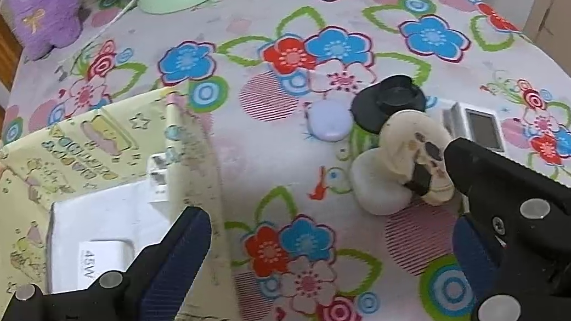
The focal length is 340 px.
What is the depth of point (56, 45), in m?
0.400
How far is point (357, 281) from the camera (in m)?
0.220
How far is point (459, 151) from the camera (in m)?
0.098
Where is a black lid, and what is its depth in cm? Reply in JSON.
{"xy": [373, 105], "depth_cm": 30.7}
